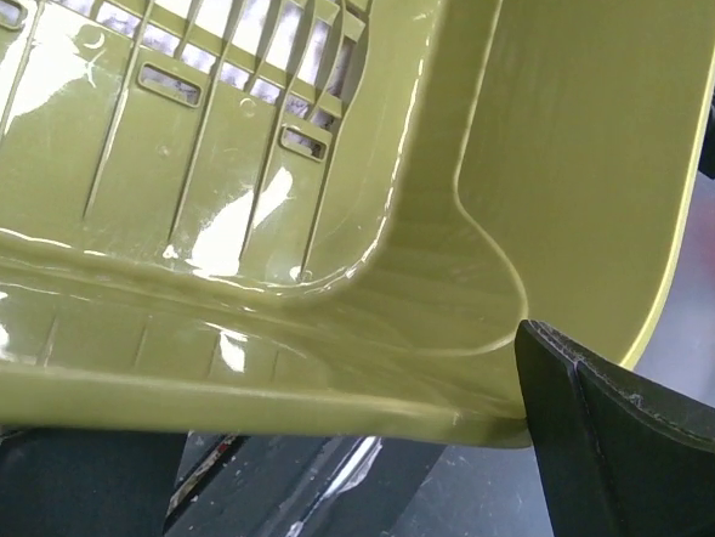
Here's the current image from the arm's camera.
| the spot at pixel (x=605, y=180) depth (from camera) | 200 millimetres |
| viewer distance to the spot at pixel (x=188, y=495) | 259 millimetres |
| real distance the spot at pixel (x=256, y=13) to the spot at pixel (x=319, y=403) | 200 millimetres |
| measured distance the spot at pixel (x=16, y=472) to the spot at pixel (x=96, y=57) | 181 millimetres |
| the spot at pixel (x=96, y=57) depth from viewpoint | 208 millimetres |
